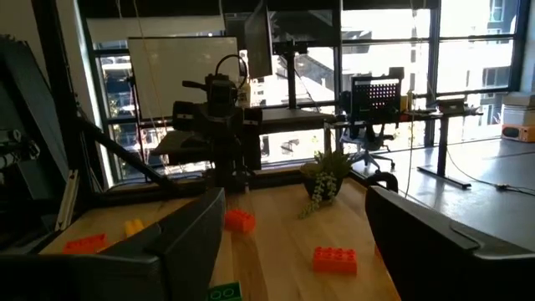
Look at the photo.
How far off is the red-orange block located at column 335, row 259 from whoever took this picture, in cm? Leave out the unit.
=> 40.1
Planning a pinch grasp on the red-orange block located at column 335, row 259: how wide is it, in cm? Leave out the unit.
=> 3.4
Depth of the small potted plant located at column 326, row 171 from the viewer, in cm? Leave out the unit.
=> 64.1
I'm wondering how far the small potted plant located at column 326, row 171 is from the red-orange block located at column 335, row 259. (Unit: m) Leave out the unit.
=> 0.267
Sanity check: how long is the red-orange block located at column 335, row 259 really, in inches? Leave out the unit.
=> 2.4
